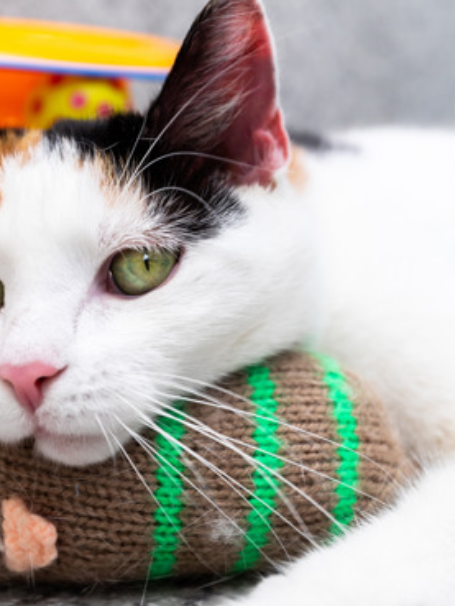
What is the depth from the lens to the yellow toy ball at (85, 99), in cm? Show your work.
Edges: (28, 106), (128, 87)
Physical size across the line of sight ≈ 3.8 cm
Apparent size = √((128 - 28)² + (106 - 87)²) = 102 px
Focal length ≈ 1230 px
Depth = focal length × physical size / apparent size = 1230 × 3.8 / 102 = 45.8 cm
